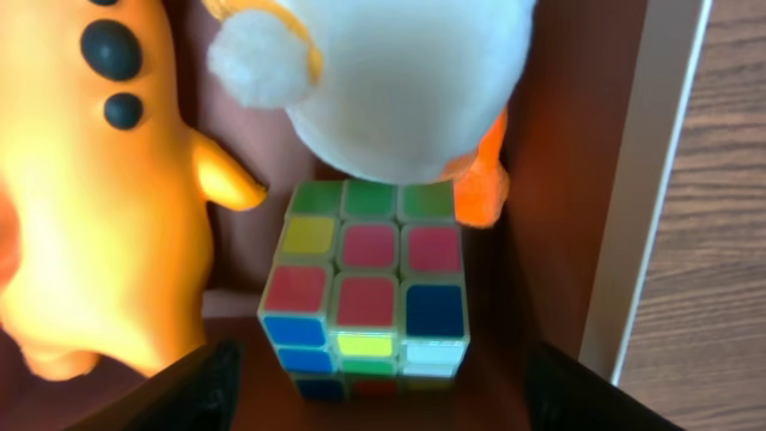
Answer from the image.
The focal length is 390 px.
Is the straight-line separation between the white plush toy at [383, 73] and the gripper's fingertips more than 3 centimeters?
Yes.

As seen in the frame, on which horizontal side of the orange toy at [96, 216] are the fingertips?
Right.

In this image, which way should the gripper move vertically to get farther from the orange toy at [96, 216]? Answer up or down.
Down.

